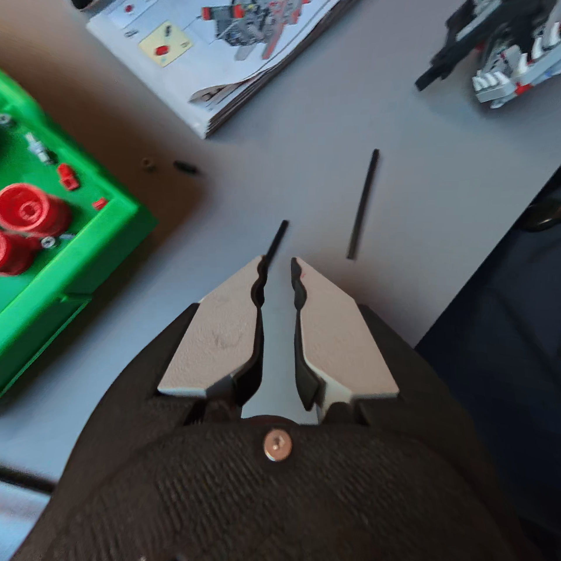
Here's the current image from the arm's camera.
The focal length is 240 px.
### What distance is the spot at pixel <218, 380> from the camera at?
approx. 0.066 m

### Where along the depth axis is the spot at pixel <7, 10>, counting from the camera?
approx. 0.180 m

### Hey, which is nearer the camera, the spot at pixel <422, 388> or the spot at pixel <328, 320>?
the spot at pixel <422, 388>

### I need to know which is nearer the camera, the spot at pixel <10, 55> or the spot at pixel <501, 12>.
the spot at pixel <501, 12>

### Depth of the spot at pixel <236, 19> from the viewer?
approx. 0.189 m

